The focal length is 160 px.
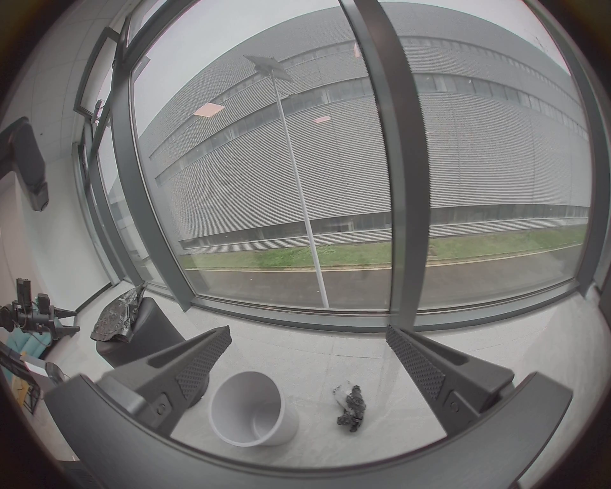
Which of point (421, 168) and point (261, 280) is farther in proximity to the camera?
point (261, 280)

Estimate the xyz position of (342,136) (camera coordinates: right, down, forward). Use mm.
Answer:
(113, -340, 449)

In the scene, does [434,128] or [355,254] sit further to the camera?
[355,254]

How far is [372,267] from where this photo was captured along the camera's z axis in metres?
0.627

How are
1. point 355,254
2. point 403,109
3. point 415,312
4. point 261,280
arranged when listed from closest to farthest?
point 403,109
point 415,312
point 355,254
point 261,280

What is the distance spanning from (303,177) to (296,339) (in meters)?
0.725

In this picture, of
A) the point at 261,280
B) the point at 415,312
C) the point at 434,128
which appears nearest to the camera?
the point at 434,128

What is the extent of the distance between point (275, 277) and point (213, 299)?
0.651 metres

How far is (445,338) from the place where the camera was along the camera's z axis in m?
0.517

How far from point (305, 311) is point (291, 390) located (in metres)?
0.388

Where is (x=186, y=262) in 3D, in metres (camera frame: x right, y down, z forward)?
(-0.859, 0.119, 1.027)

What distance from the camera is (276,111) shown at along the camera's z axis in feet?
1.520

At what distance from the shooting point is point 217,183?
2.167 feet

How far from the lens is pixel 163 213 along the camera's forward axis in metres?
0.882

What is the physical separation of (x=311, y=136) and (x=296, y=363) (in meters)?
0.886

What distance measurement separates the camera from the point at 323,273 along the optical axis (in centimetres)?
71.0

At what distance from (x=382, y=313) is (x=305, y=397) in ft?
1.617

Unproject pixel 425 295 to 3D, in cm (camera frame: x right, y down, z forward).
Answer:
(52.4, 21.8, 61.2)

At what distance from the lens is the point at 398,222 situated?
1.463 feet

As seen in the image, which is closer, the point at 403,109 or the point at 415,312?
the point at 403,109

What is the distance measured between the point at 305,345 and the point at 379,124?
91.0 centimetres

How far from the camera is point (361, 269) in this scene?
64.5 cm

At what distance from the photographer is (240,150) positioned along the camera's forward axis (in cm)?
56.2
